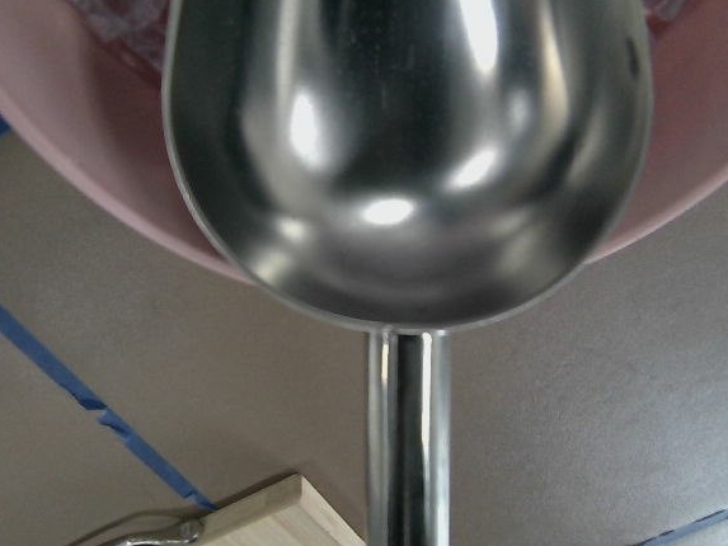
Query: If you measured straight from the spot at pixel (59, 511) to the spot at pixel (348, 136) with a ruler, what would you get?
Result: 28.6 cm
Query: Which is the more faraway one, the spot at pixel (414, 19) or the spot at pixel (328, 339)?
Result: The spot at pixel (328, 339)
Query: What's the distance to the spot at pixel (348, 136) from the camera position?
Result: 13.2 cm
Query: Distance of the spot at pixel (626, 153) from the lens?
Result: 13.5 cm
